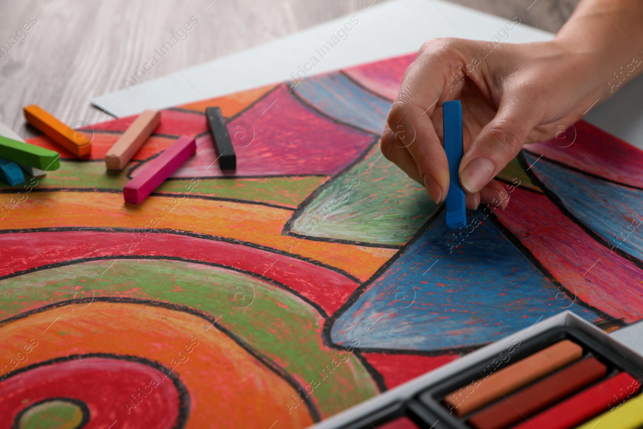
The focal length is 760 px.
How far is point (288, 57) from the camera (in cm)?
56.8
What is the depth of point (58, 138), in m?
0.459
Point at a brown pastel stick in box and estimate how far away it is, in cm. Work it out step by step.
Pixel: (512, 377)
Endpoints: (449, 406), (579, 346)
Size in the image = √((579 - 449)² + (406 - 346)²) = 143 px
Real size ≈ 5.9 cm
Depth = focal length · real size / size in the image = 760 · 5.9 / 143 = 31.4 cm
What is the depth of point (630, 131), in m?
0.483
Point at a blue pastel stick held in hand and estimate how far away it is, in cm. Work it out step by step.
Pixel: (454, 163)
Endpoints: (451, 101), (456, 227)
Size in the image = √((456 - 451)² + (227 - 101)²) = 126 px
Real size ≈ 6.6 cm
Depth = focal length · real size / size in the image = 760 · 6.6 / 126 = 39.8 cm
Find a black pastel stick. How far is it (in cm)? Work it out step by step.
Pixel: (221, 139)
Endpoints: (211, 107), (231, 169)
Size in the image = √((231 - 211)² + (169 - 107)²) = 65 px
Real size ≈ 3.9 cm
Depth = focal length · real size / size in the image = 760 · 3.9 / 65 = 45.6 cm
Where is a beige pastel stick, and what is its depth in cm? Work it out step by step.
Pixel: (132, 139)
Endpoints: (107, 168), (157, 110)
Size in the image = √((157 - 107)² + (168 - 110)²) = 77 px
Real size ≈ 4.5 cm
Depth = focal length · real size / size in the image = 760 · 4.5 / 77 = 44.4 cm
